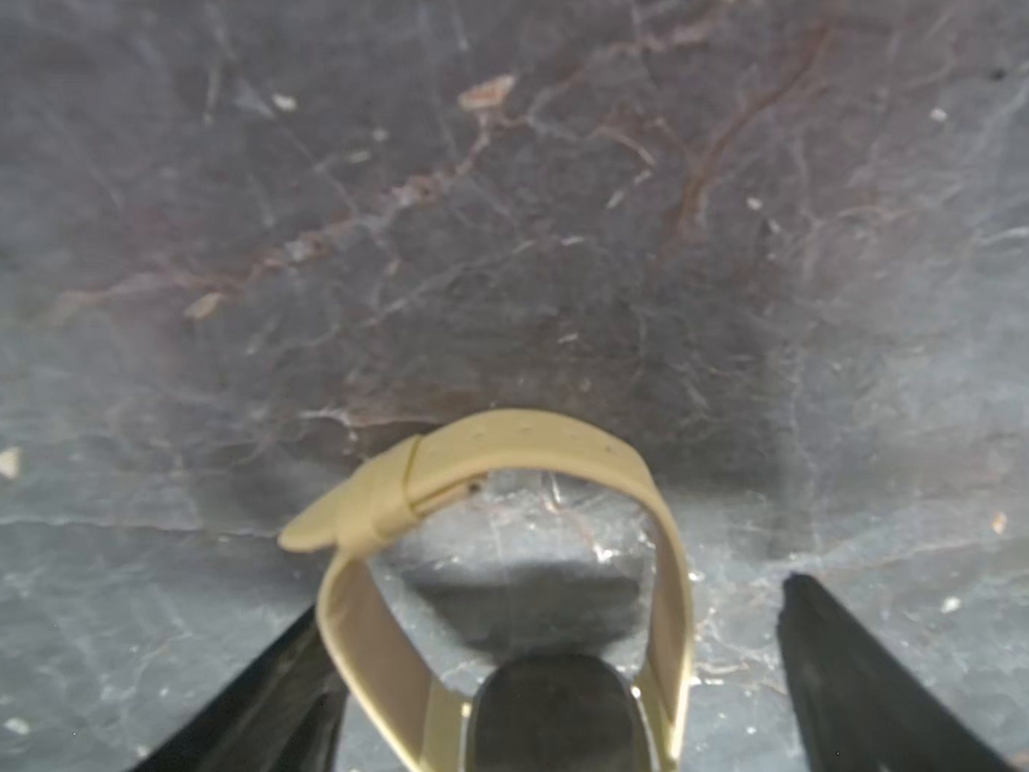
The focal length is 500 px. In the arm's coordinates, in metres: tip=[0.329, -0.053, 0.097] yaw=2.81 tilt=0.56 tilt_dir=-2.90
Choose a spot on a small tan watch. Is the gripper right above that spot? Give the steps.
Small tan watch: pixel (429, 470)
Spot straight below the gripper: (526, 552)
Gap right in the image ≈ -0.024 m
Gap up in the image ≈ 0.032 m
Image right, in the arm's axes = (cos(yaw), sin(yaw)) = (cos(2.81), sin(2.81)) = (-0.946, 0.326)
Image up, in the arm's axes = (-sin(yaw), cos(yaw)) = (-0.326, -0.946)
Move = gap right · image right + gap up · image up = -0.024 · (-0.946, 0.326) + 0.032 · (-0.326, -0.946) = (0.012, -0.038) m
New position = tip + move = (0.329, -0.053) + (0.012, -0.038) = (0.341, -0.091) m
Length of the move = √(0.012² + (-0.038)²) = 0.040 m
Lined up (within 0.02 m)? 0.040 ≥ 0.02, so no
